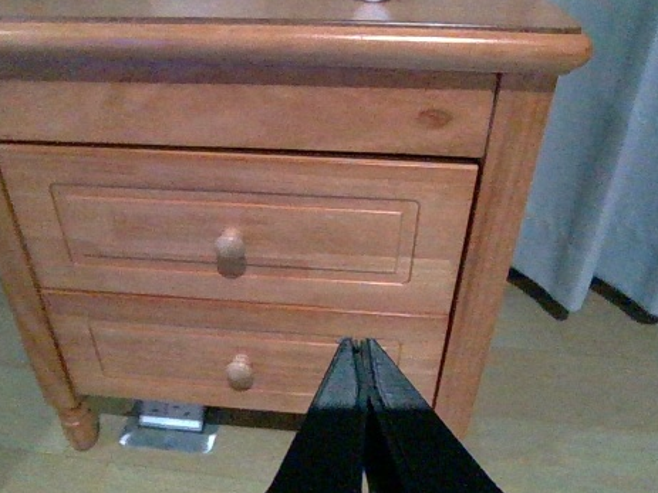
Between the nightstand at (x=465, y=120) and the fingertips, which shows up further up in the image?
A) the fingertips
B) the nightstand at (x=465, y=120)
B)
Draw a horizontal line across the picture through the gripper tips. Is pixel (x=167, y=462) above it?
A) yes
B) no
B)
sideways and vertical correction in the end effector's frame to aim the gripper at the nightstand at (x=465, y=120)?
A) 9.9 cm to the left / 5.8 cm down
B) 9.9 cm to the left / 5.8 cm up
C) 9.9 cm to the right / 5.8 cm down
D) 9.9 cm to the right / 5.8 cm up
C)
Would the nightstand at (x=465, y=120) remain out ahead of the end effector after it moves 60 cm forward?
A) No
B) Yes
A)
